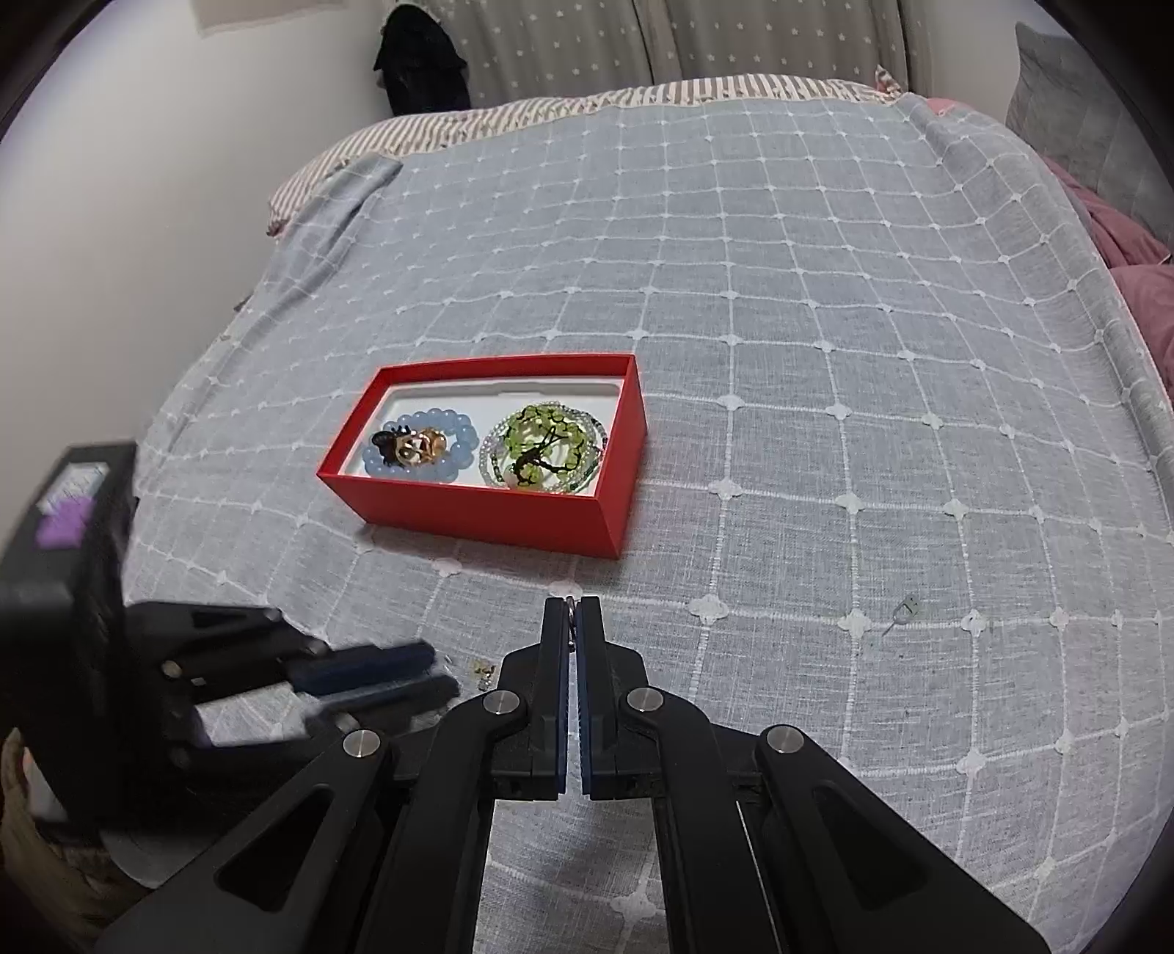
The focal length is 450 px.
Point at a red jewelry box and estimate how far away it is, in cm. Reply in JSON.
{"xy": [588, 525], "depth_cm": 20.7}
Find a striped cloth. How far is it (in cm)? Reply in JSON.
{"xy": [397, 137], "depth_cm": 72.7}
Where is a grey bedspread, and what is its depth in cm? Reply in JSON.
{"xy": [899, 376], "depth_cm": 25.4}
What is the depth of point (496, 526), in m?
0.23
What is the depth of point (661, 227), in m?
0.47
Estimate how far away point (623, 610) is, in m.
0.21
